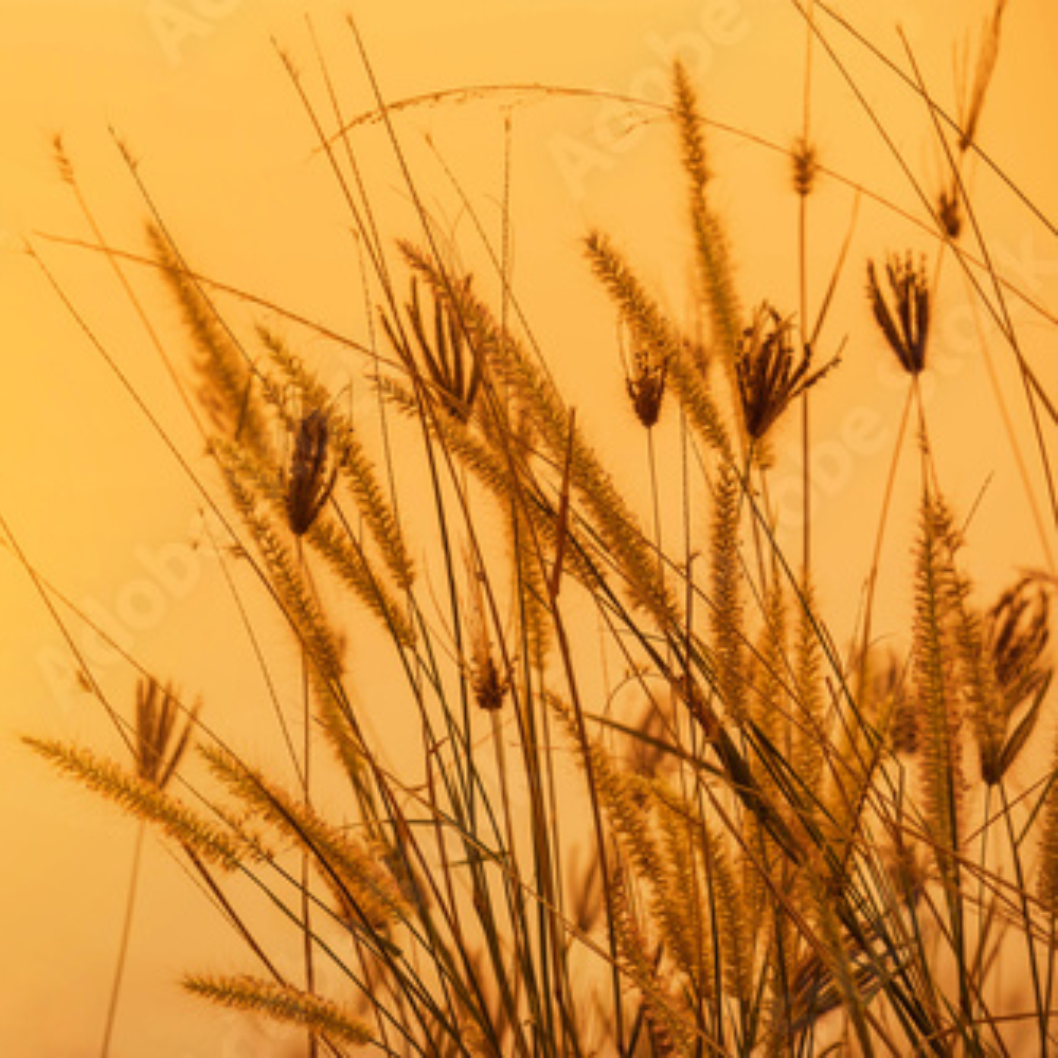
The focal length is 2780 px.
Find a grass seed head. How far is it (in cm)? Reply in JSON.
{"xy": [309, 471], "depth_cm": 118.3}
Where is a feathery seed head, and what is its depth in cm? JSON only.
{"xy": [440, 347], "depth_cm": 126.0}
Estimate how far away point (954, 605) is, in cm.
119.4
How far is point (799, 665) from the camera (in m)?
1.20
